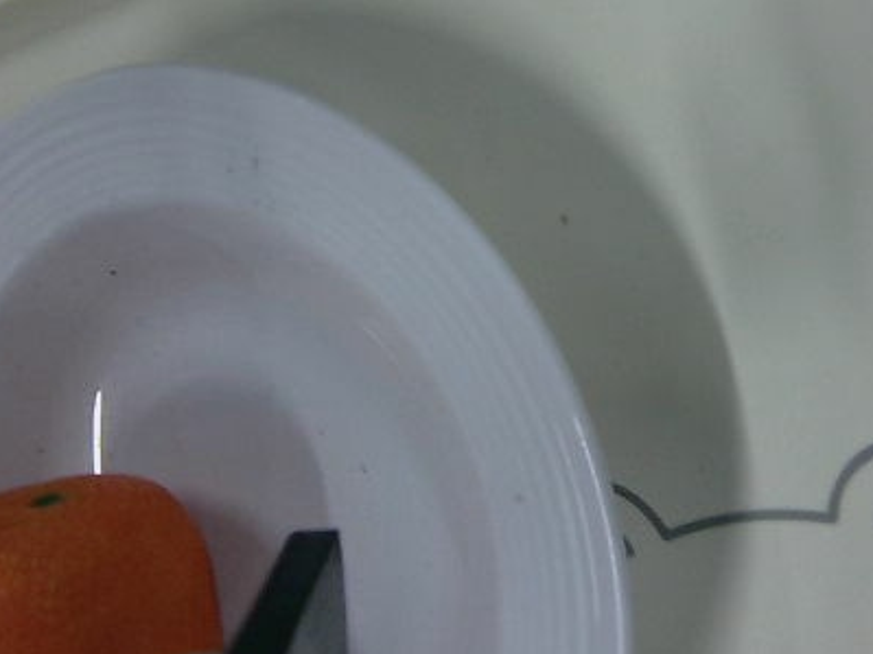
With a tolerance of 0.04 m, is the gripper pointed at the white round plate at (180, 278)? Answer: no
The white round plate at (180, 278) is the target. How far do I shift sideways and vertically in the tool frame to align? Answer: 10.3 cm to the left, 2.4 cm up
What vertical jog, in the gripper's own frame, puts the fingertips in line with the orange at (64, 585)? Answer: 3.1 cm down
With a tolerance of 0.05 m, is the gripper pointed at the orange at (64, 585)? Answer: no
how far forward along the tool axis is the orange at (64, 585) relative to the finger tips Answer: 4.9 cm
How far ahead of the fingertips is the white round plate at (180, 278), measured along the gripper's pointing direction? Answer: 10.0 cm
